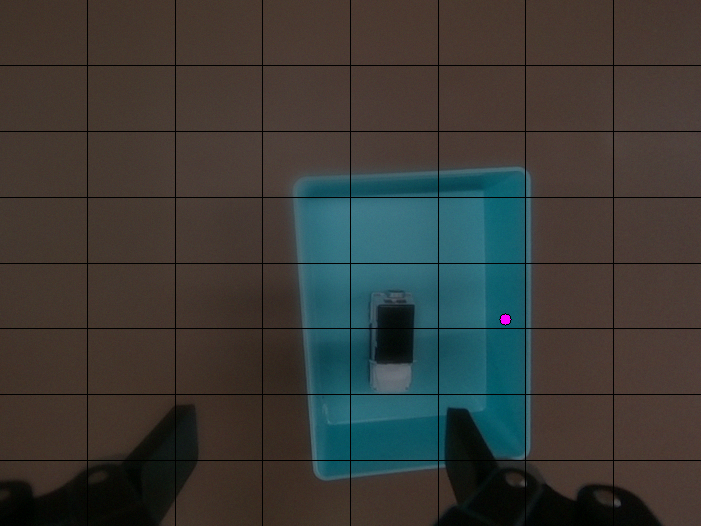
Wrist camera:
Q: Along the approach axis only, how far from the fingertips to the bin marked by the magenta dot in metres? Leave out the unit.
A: 0.33
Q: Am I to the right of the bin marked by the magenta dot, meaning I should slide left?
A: nope
